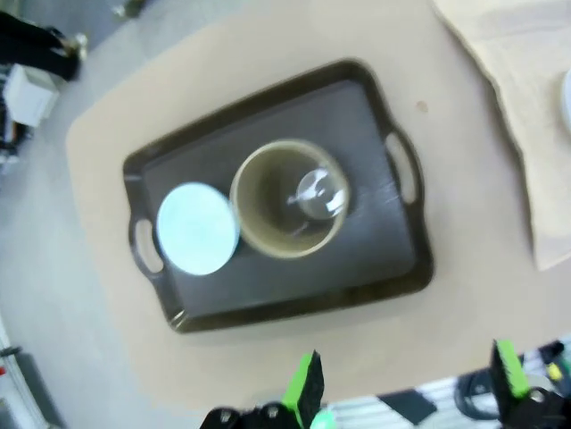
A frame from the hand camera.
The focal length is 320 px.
Query: Estimate the true distance between the surface at 287,374 and the surface at 538,94. Roughly is fine.
Result: 0.53 m
Query: Compute the depth of the surface at 411,65 in camera coordinates. Roughly is fine.
Result: 0.37 m
Query: Quick one: depth of the surface at 333,200? Roughly is fine.
Result: 0.40 m
Query: Please give distance of the surface at 328,206 from the surface at 411,65. Roughly is fine.
Result: 0.22 m
Query: In this picture, how far from the camera is the surface at 335,110? Roughly is fine.
Result: 0.38 m
Query: Does the surface at 328,206 lie beyond 0.21 m of the camera?
Result: yep
